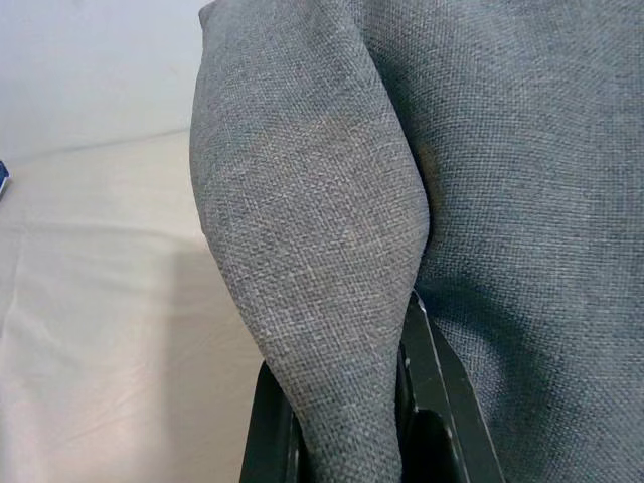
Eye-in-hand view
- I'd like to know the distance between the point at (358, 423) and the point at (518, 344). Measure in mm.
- It comes to 39 millimeters.
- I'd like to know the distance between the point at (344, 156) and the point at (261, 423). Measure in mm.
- It comes to 48 millimeters.
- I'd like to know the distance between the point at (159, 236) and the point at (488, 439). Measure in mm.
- It comes to 563 millimeters.
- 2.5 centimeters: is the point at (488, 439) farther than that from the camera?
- Yes
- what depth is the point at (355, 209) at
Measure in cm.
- Somewhere near 7.2 centimeters.
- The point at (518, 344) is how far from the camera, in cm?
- The camera is 8.0 centimeters from the point at (518, 344).
